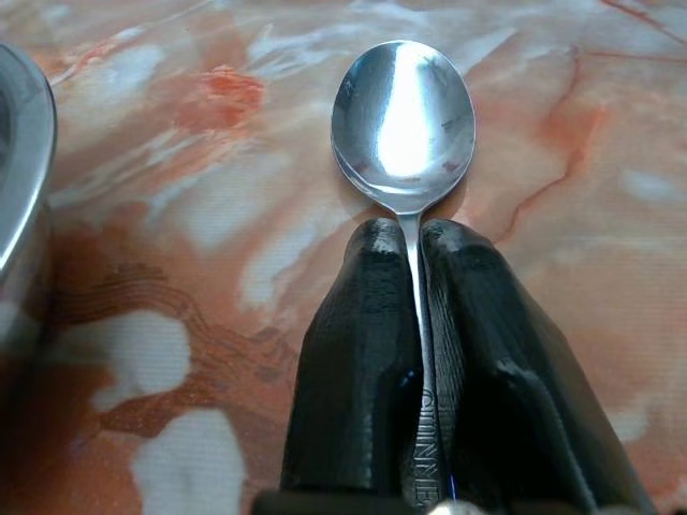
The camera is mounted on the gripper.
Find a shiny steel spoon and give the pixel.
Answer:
(x=404, y=112)
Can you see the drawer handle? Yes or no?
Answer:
no
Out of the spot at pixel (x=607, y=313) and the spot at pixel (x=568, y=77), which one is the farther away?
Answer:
the spot at pixel (x=568, y=77)
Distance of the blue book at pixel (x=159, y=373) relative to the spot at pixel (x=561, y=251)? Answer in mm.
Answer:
The camera can't see the blue book from here.
